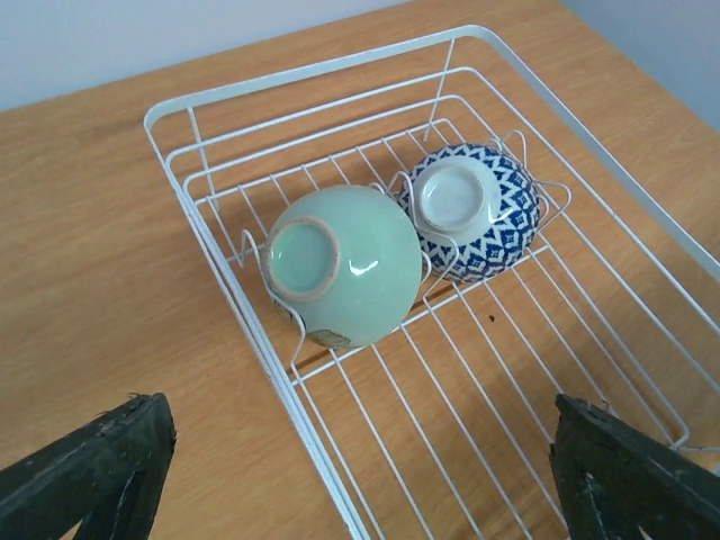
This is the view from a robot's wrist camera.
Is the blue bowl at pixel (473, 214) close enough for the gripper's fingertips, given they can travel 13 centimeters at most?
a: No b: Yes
a: No
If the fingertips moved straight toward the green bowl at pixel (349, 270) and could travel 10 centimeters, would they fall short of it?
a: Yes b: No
a: Yes
